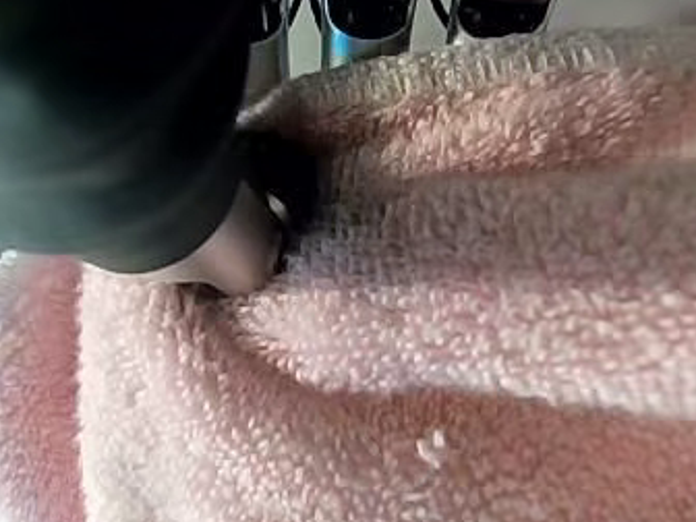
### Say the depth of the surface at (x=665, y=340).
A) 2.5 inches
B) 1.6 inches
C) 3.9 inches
C

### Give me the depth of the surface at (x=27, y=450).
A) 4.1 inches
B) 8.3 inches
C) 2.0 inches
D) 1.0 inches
A

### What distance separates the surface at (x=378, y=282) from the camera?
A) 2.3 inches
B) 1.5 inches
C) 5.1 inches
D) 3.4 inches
D

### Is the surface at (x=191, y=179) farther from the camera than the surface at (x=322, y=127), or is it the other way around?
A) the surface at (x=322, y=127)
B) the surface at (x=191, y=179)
A

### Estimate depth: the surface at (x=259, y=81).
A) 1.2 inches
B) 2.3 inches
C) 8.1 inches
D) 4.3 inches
D

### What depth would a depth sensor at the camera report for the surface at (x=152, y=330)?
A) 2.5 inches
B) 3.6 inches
B

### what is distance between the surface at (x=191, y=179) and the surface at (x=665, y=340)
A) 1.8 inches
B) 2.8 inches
B

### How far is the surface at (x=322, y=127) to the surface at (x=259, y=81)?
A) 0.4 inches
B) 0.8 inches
B

